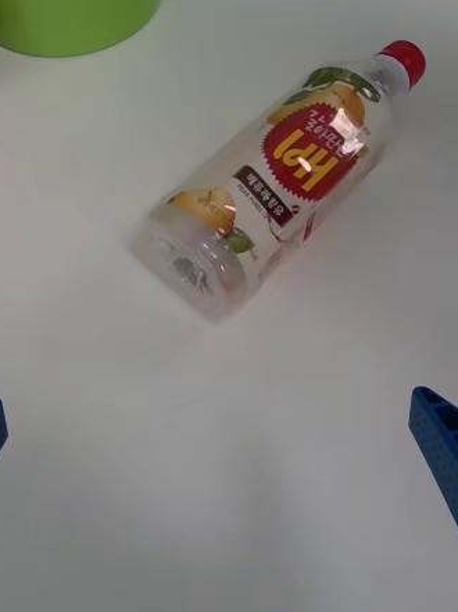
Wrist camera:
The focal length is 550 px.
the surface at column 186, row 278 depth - 28.7 cm
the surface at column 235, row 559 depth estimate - 24.3 cm
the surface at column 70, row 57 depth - 38.2 cm
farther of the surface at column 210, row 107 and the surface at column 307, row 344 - The surface at column 210, row 107
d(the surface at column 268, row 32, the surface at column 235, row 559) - 34.9 cm
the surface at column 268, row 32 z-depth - 39.4 cm
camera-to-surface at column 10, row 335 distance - 29.2 cm
